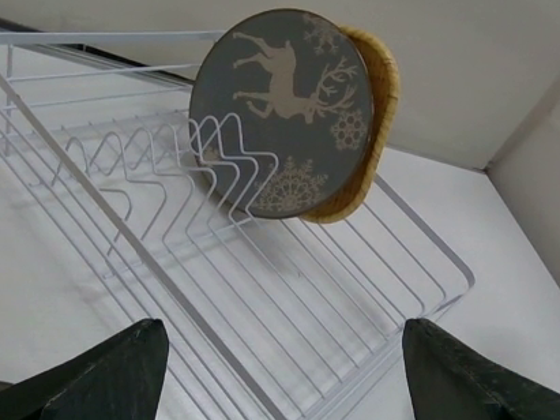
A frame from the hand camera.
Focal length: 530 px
[request] How far apart are the fingertips and the rack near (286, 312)?
[reply] 0.398m.
[request] The dark grey patterned plate near (286, 70) — depth?
[reply] 0.542m.
